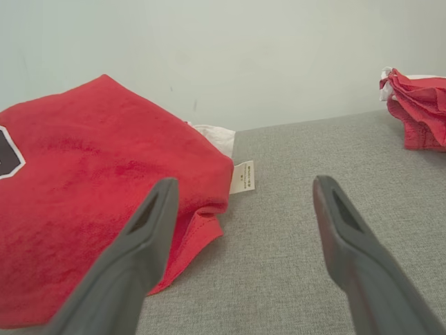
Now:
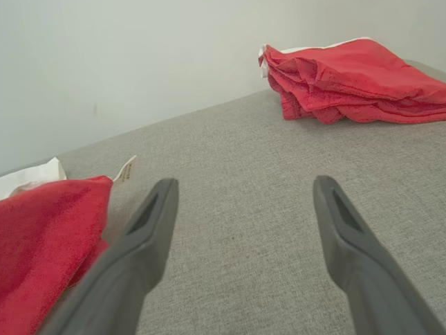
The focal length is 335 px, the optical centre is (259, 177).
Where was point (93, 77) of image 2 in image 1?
[200, 75]
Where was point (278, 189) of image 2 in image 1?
[407, 224]
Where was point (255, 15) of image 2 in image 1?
[369, 34]
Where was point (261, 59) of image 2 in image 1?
[384, 82]
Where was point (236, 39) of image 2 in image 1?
[344, 56]
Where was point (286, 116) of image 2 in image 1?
[408, 145]
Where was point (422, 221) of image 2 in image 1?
out of view
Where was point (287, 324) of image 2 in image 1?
out of view
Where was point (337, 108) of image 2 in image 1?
out of view
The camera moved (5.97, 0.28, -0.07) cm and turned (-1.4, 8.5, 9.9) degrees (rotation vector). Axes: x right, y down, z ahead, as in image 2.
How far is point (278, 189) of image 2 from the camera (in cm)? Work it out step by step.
Same point in image 1: (407, 224)
Lens distortion: small
Without the rotation = (407, 224) rotated by (1.4, -8.5, -9.9) degrees = (356, 193)
Shift in x = 356 - 278 = 78 px
Pixels from centre = 356 - 259 = 97 px
Depth = (focal length * move right - pixels from centre * move ahead) / shift = (335 * 5.97 - 97 * (-0.07)) / 78 = (1999.95 - (-6.79)) / 78 = 2006.74 / 78 = 25.7 cm
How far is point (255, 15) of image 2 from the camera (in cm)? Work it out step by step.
Same point in image 1: (369, 34)
Lens distortion: small
Without the rotation = (369, 34) rotated by (1.4, -8.5, -9.9) degrees = (291, 17)
Shift in x = 291 - 255 = 36 px
Pixels from centre = 291 - 259 = 32 px
Depth = (focal length * move right - pixels from centre * move ahead) / shift = (335 * 5.97 - 32 * (-0.07)) / 36 = (1999.95 - (-2.24)) / 36 = 2002.19 / 36 = 55.6 cm
